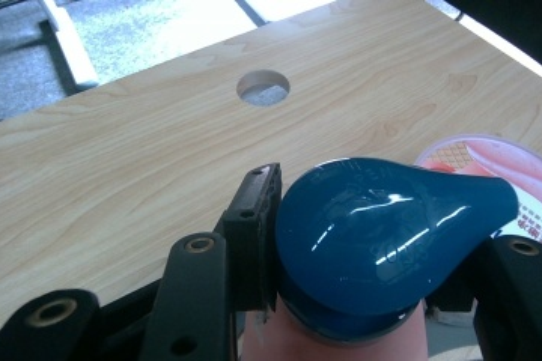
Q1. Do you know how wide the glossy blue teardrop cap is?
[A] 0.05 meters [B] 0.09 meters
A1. A

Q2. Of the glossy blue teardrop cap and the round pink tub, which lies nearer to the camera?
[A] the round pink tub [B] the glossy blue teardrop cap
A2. B

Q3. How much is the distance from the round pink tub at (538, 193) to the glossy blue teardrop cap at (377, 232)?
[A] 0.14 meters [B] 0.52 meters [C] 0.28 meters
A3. A

